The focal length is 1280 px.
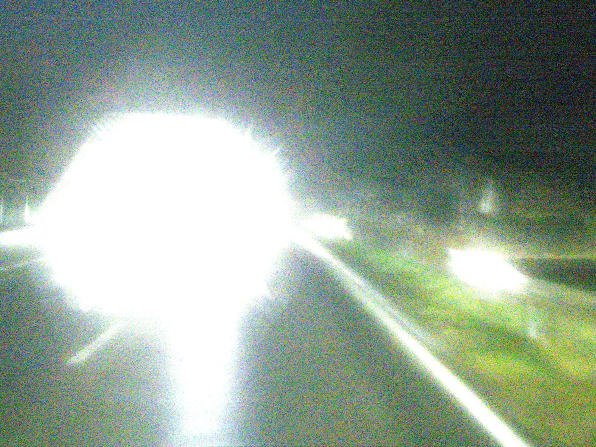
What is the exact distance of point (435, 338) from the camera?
13988 millimetres

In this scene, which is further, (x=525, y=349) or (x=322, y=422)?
(x=525, y=349)

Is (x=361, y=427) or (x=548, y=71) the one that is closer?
(x=361, y=427)

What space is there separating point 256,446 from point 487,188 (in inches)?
451

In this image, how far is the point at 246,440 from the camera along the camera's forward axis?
26.7 feet

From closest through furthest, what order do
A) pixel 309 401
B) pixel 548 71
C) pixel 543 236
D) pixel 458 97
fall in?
pixel 309 401 → pixel 543 236 → pixel 548 71 → pixel 458 97

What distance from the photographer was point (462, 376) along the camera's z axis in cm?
1121

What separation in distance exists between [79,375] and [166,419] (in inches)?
98.4

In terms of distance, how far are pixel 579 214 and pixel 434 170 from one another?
29.1 feet

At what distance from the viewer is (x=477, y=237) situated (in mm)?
20032

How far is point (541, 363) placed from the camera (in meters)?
12.3

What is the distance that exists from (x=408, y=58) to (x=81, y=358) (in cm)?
5460

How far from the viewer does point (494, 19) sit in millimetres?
38517

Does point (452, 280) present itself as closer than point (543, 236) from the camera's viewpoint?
No

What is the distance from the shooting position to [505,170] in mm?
18227

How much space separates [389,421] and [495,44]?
101 ft

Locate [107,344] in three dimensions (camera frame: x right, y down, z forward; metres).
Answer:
(-2.03, 1.28, 13.61)

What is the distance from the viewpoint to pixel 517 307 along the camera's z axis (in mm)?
17072

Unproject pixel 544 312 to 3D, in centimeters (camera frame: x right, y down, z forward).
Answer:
(271, 97, 1402)

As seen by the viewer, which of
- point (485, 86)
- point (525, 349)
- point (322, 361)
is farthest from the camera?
point (485, 86)

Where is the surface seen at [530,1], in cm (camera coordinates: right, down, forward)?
(665, -631, 3652)

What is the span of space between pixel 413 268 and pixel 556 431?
661 inches

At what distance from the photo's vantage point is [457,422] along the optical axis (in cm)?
892
